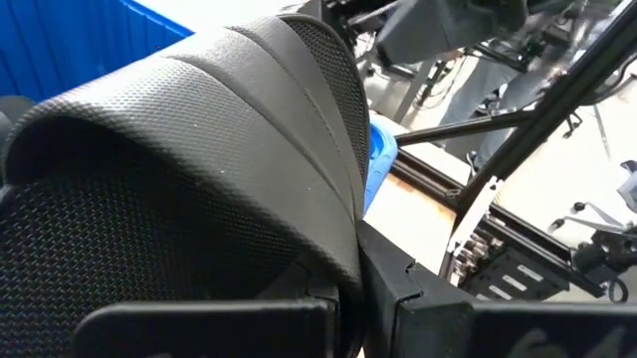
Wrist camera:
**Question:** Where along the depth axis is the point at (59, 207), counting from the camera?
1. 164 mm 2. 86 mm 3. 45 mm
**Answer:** 2

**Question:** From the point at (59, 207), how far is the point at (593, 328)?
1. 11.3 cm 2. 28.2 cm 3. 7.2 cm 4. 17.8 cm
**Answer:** 1

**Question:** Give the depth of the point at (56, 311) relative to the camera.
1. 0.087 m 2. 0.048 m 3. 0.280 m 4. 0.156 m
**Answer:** 1

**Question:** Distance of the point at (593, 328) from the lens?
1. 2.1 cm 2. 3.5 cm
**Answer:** 2

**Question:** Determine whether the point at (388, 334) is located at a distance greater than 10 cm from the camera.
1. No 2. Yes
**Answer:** 1

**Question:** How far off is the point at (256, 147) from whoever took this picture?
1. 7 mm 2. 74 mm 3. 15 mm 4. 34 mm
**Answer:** 2

